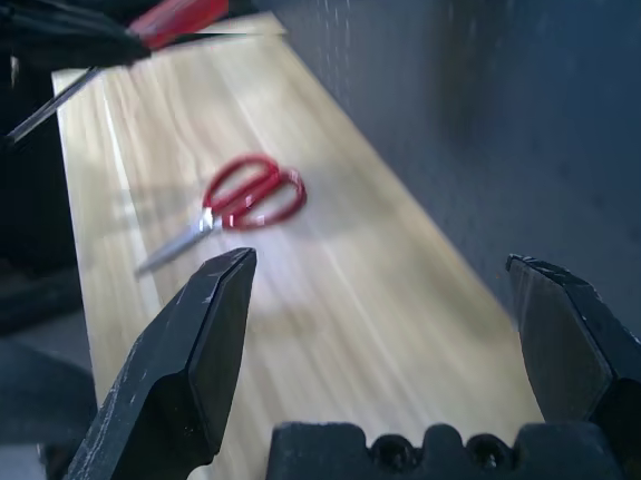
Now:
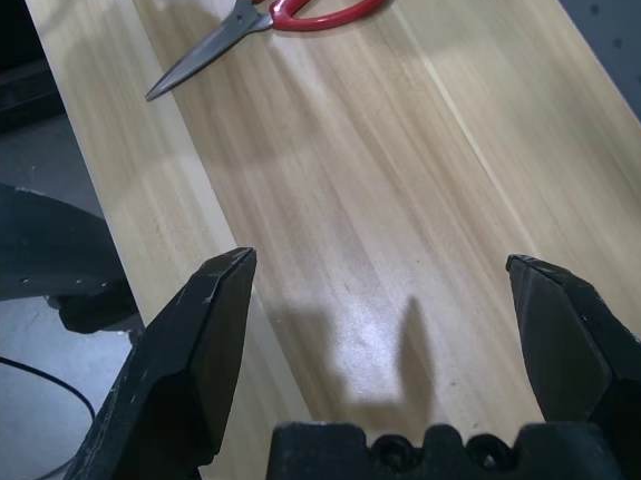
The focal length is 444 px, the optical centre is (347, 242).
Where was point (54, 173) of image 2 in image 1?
[70, 355]
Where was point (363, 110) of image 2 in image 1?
[278, 277]
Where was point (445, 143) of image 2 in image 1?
[333, 295]
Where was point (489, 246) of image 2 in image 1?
[361, 365]
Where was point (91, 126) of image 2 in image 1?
[95, 296]
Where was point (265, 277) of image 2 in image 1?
hidden
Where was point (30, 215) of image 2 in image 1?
[42, 372]
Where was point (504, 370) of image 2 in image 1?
hidden
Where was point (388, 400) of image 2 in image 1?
out of view
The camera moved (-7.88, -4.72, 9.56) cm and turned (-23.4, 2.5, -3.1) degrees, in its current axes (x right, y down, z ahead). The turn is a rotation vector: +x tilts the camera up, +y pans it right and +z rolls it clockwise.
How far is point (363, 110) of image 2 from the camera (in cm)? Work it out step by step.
Same point in image 1: (278, 277)
Lens distortion: small
With the camera's turn undone = (278, 277) rotated by (23.4, -2.5, 3.1) degrees = (257, 85)
Shift in x = 257 - 363 = -106 px
Pixels from centre = 257 - 347 = -90 px
Depth = (focal length * move right - pixels from centre * move ahead) / shift = (444 * (-7.88) - (-90) * 9.56) / (-106) = (-3498.72 - (-860.4)) / (-106) = -2638.32 / (-106) = 24.9 cm
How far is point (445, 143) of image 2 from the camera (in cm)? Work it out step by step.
Same point in image 1: (333, 295)
Lens distortion: small
With the camera's turn undone = (333, 295) rotated by (23.4, -2.5, 3.1) degrees = (315, 108)
Shift in x = 315 - 445 = -130 px
Pixels from centre = 315 - 347 = -32 px
Depth = (focal length * move right - pixels from centre * move ahead) / shift = (444 * (-7.88) - (-32) * 9.56) / (-130) = (-3498.72 - (-305.92)) / (-130) = -3192.8 / (-130) = 24.6 cm
